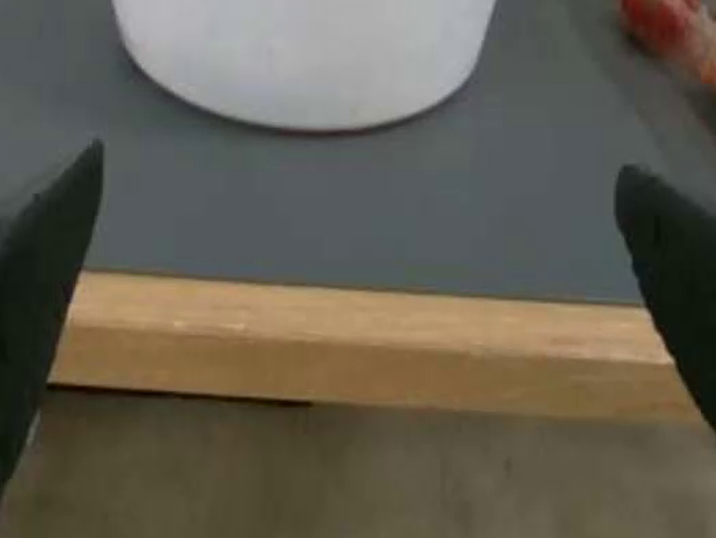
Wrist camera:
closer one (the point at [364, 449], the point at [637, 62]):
The point at [637, 62]
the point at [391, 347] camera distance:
22.7 centimetres
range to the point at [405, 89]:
29.2 centimetres
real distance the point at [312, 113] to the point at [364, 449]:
96.5 centimetres
